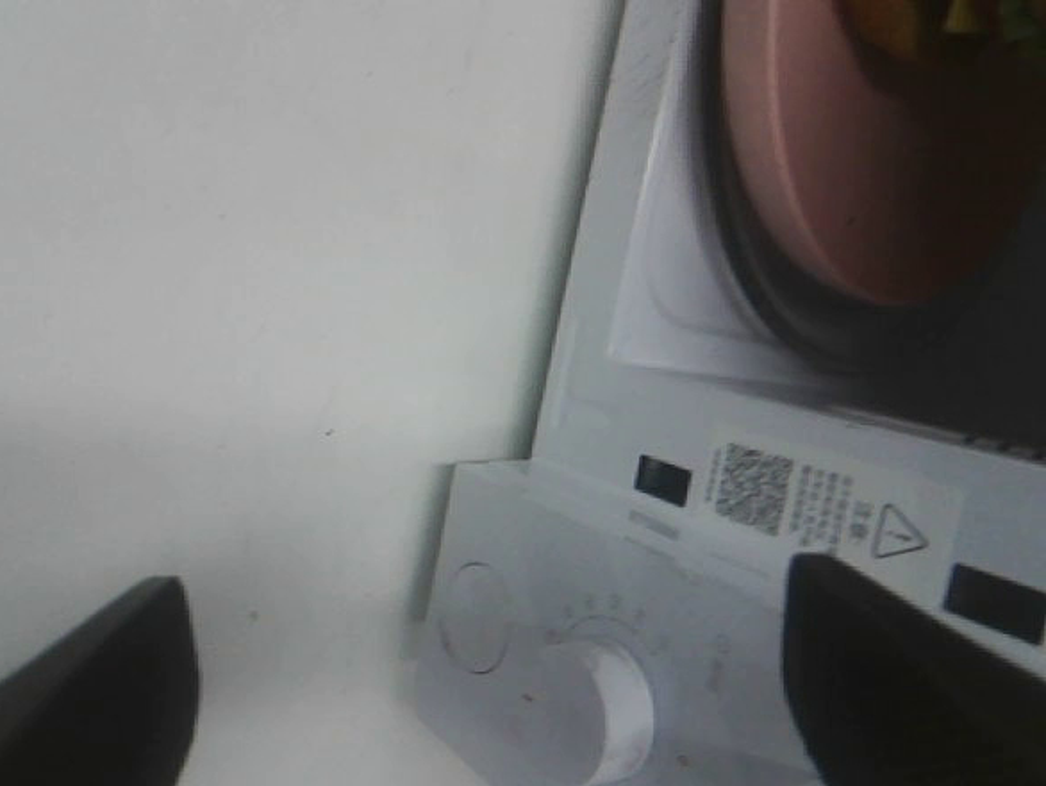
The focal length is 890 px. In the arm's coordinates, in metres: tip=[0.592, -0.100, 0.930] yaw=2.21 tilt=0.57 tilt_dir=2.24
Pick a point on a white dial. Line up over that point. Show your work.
White dial: at (604, 715)
Going straight down, the gripper lands at: (132, 329)
Offset right in the image ~ 0.077 m
Offset up in the image ~ -0.084 m
Image right, in the arm's axes = (cos(yaw), sin(yaw)) = (cos(2.21), sin(2.21)) = (-0.597, 0.803)
Image up, in the arm's axes = (-sin(yaw), cos(yaw)) = (-0.803, -0.597)
Move = offset right * image right + offset up * image up = 0.077 * (-0.597, 0.803) + (-0.084) * (-0.803, -0.597) = (0.021, 0.112) m
New position = tip + move = (0.592, -0.100) + (0.021, 0.112) = (0.613, 0.012) m
Length of the move = sqrt(0.021**2 + 0.112**2) = 0.114 m
Already lined up (within 0.02 m)? 0.114 >= 0.02, so no
